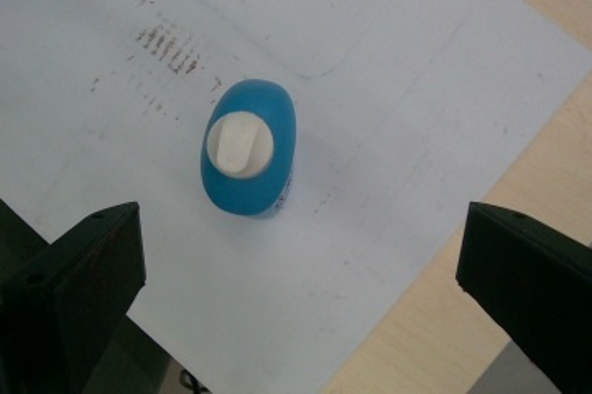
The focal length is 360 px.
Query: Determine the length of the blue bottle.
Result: 79 millimetres
